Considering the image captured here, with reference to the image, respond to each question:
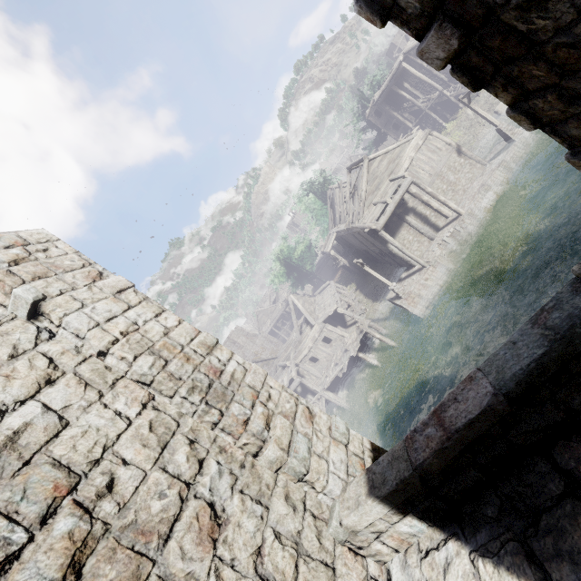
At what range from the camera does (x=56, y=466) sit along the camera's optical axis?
2.65 meters

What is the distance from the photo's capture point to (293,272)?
152ft

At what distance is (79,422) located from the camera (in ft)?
9.92

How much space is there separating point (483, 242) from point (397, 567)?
21026 mm

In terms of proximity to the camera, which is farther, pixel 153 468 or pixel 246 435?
pixel 246 435

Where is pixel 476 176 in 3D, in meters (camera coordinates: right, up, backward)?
(15.18, 9.31, -23.75)

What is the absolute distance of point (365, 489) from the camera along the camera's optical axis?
11.6 feet

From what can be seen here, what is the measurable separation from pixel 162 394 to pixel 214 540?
1680mm

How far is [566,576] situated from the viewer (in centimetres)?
220

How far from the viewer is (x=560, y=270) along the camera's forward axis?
12.8m

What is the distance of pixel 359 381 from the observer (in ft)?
83.6

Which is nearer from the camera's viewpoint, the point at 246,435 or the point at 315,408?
the point at 246,435

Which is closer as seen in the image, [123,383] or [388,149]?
[123,383]

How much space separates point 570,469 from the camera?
2543 mm

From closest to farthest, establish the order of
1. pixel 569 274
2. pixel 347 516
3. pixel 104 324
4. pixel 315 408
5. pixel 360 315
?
1. pixel 347 516
2. pixel 104 324
3. pixel 315 408
4. pixel 569 274
5. pixel 360 315

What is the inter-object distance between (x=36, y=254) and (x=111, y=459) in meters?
3.09

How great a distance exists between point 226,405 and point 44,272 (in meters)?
3.05

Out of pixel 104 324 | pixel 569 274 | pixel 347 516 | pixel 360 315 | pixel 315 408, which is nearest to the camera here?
pixel 347 516

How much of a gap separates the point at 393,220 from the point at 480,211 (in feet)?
19.9

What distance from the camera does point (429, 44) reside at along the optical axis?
302 centimetres

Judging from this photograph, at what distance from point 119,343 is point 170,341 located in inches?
27.3

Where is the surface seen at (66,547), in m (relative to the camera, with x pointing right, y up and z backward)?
(-1.77, -2.03, -2.29)

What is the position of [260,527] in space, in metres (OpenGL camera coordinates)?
(-0.34, -2.63, -3.22)
